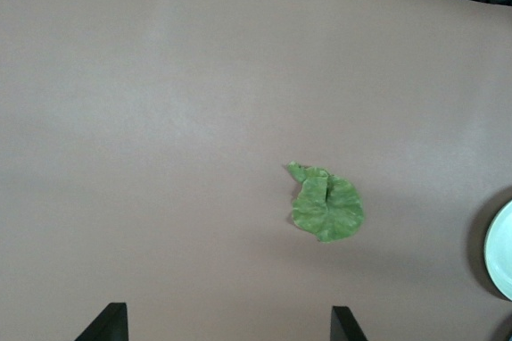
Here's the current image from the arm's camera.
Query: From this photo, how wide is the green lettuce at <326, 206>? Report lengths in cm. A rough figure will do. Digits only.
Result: 11
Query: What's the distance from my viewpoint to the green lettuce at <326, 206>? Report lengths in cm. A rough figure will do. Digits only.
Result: 55
